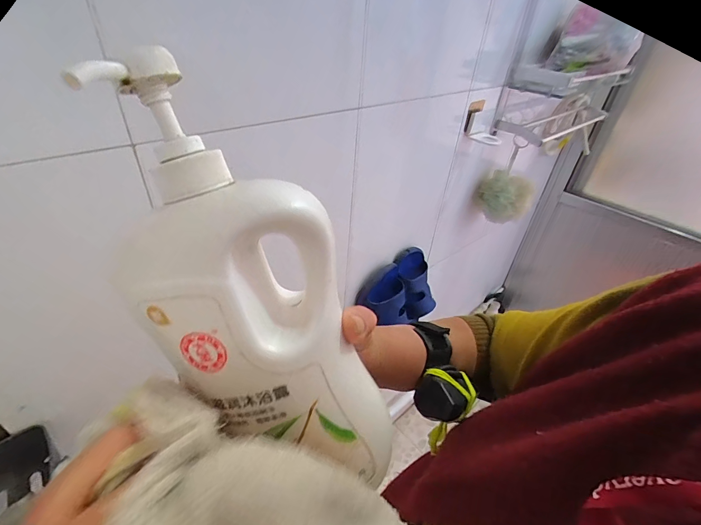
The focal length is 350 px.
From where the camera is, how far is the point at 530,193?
90.5 centimetres

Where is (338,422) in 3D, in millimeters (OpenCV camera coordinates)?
(-7, 93, 200)

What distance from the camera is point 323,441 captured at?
0.197 m

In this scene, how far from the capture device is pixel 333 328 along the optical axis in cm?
19.7

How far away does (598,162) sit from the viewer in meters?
1.272

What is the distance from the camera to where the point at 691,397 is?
0.173 metres

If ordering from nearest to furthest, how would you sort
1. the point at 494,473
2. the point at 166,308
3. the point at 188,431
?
1. the point at 188,431
2. the point at 166,308
3. the point at 494,473

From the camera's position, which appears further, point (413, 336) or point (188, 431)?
point (413, 336)

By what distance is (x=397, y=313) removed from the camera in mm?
756

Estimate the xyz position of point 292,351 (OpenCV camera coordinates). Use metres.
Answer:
(-0.030, 0.046, 0.179)

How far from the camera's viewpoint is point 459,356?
36.4 centimetres

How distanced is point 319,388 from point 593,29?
981 millimetres

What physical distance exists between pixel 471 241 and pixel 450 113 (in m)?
0.719

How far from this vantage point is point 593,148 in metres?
1.210

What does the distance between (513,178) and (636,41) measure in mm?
356

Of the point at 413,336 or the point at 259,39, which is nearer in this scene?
the point at 413,336

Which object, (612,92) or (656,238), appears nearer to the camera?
(612,92)

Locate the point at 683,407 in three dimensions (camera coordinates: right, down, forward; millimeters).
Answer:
(164, 71, 170)

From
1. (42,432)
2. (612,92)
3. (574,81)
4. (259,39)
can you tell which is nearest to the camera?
(42,432)

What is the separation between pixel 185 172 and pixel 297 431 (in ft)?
0.477

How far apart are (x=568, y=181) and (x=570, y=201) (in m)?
0.072

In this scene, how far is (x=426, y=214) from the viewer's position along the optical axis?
1305 millimetres

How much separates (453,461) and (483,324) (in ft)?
0.528
